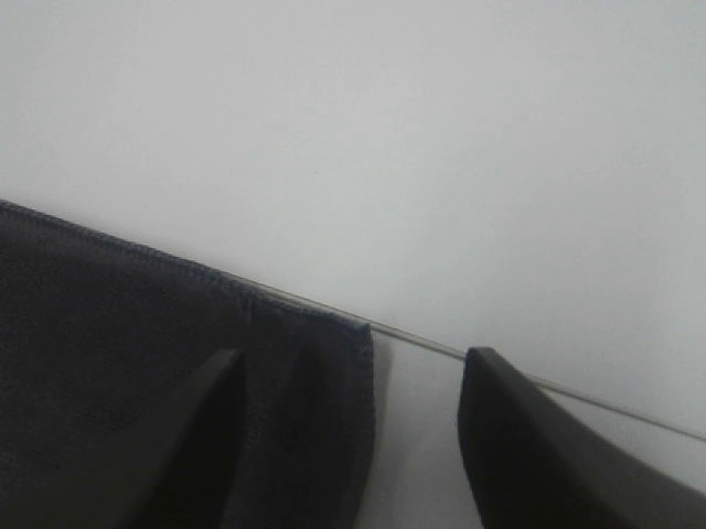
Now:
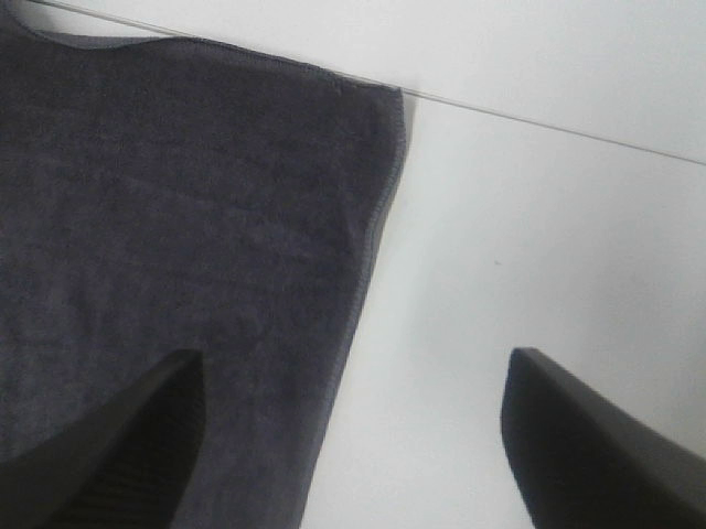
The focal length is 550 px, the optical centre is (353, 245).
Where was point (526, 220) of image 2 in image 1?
out of view
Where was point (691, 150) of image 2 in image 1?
out of view
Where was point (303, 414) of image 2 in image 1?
out of view
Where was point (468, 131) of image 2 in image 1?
hidden
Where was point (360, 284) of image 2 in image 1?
out of view
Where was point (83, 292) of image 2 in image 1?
out of view
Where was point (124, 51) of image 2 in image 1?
out of view
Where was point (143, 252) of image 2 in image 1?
out of view
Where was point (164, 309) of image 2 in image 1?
out of view
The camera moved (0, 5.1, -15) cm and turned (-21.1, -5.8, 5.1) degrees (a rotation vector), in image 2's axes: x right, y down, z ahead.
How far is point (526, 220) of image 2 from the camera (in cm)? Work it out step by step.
Same point in image 1: out of view, so can't triangulate
Depth by eye ~ 33.8 cm
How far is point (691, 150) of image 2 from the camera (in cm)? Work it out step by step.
Same point in image 1: out of view, so can't triangulate
Depth by eye ~ 33.9 cm
